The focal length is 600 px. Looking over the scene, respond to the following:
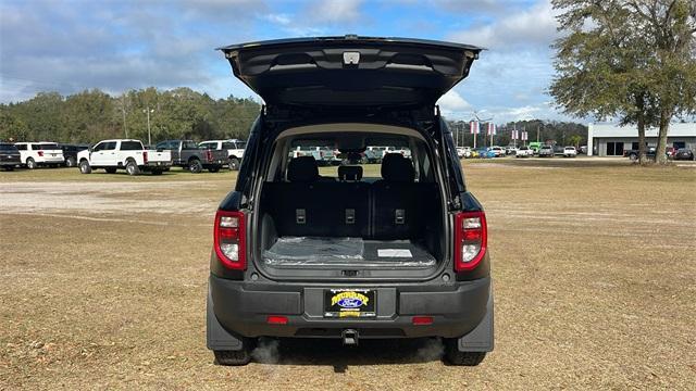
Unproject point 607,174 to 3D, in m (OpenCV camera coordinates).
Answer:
(14.23, -1.16, 32.97)

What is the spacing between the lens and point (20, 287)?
647cm

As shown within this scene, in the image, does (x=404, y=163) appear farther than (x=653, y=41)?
No

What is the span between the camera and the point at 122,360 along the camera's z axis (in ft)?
14.4

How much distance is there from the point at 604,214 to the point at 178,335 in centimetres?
1179

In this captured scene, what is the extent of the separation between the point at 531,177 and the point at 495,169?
807 cm

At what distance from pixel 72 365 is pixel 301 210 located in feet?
6.84

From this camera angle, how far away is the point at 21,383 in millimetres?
3934

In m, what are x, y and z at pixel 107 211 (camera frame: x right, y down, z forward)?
(-5.77, 0.38, 14.40)

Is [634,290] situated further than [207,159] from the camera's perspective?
No

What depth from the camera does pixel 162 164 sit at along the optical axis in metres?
30.3

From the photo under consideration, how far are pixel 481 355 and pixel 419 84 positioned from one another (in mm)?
1957

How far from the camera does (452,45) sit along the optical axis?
3521 millimetres

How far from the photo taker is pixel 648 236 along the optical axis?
10.5 metres

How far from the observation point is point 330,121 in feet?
14.1

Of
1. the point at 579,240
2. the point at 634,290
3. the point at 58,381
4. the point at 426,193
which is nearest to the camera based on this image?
the point at 58,381

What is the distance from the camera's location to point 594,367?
4.27 metres

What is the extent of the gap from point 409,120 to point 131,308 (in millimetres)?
3255

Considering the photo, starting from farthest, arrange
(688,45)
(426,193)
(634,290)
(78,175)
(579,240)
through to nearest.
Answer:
(688,45) > (78,175) > (579,240) > (634,290) > (426,193)

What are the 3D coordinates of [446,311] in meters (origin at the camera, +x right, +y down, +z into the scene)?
(0.61, 0.72, 3.74)

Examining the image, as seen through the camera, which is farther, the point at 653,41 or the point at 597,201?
the point at 653,41

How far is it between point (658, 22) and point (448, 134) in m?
40.7

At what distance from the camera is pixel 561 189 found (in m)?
22.5
